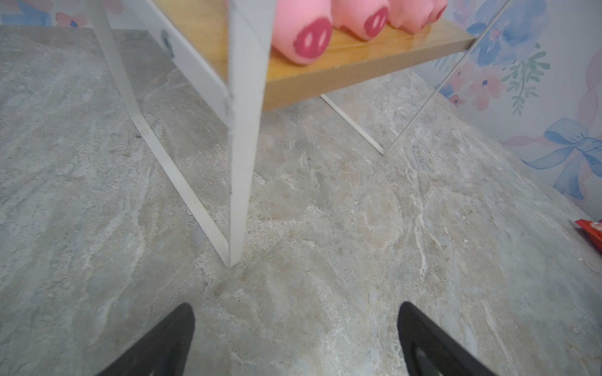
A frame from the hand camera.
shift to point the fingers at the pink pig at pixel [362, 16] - right: 3.3 centimetres / up: 11.3 centimetres
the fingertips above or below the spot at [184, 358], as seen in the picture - above
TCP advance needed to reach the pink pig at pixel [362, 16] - 6.4 centimetres
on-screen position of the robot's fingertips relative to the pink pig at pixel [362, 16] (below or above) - below
